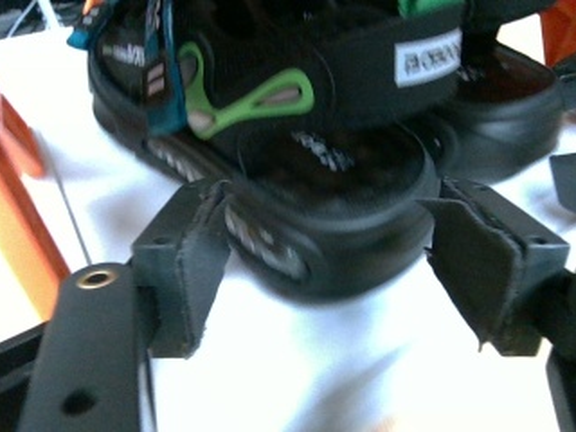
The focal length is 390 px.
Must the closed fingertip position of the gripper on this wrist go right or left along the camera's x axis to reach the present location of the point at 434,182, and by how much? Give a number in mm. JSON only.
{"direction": "right", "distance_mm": 35}

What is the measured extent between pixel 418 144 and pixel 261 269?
66mm

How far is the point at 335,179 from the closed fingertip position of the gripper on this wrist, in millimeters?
15

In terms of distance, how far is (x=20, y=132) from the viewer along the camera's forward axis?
0.152 meters

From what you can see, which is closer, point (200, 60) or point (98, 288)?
point (98, 288)

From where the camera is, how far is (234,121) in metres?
0.108

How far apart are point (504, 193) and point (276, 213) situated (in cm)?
10.1

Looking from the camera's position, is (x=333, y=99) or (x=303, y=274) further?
(x=303, y=274)

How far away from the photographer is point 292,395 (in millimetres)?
109

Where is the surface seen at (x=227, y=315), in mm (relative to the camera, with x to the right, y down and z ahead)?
(-19, 32, 124)

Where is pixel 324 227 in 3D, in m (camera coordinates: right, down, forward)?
(0.010, 0.003, 0.109)

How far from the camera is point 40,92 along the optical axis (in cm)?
20.0

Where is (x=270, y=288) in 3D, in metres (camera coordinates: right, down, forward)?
(-0.006, 0.024, 0.131)

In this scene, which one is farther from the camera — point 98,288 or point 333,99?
point 333,99

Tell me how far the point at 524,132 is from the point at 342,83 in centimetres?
8.4

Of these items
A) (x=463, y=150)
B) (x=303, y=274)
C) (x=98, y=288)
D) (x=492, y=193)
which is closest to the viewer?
(x=98, y=288)

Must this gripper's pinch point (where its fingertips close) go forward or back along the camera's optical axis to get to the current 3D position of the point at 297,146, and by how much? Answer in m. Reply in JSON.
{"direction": "forward", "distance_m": 0.023}

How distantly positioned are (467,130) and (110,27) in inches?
5.45

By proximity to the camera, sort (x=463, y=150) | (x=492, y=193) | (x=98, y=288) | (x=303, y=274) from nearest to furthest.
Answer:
(x=98, y=288) → (x=492, y=193) → (x=303, y=274) → (x=463, y=150)

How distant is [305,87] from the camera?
3.80 inches

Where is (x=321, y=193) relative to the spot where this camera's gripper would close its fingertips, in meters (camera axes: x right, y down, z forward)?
(0.001, -0.002, 0.009)

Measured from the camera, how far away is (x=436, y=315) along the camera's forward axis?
123mm

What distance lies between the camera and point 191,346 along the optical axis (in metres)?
0.080

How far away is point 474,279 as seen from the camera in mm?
84

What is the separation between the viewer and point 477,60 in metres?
0.158

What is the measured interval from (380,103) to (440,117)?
0.052 meters

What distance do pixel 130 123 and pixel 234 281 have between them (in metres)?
0.073
